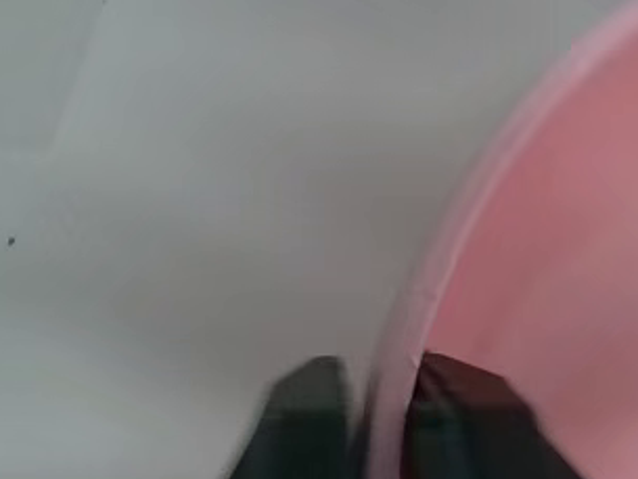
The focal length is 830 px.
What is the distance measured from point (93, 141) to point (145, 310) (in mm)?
30

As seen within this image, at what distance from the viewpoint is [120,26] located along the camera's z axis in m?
0.14

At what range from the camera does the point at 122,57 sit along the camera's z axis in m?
0.14

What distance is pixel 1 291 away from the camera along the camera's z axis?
0.13 m

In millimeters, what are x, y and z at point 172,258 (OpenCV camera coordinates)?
(-25, 3, 139)

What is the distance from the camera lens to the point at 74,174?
137mm

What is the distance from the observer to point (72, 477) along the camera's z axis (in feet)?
0.41

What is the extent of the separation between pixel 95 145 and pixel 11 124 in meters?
0.01

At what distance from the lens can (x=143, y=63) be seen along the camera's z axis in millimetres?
143

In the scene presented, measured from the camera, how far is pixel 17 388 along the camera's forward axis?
0.416 ft

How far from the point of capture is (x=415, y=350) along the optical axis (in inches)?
3.70

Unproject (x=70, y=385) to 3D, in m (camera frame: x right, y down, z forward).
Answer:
(-0.040, 0.023, 0.129)

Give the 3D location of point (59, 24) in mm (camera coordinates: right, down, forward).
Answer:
(-44, -36, 139)

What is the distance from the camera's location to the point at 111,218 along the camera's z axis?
0.14 metres
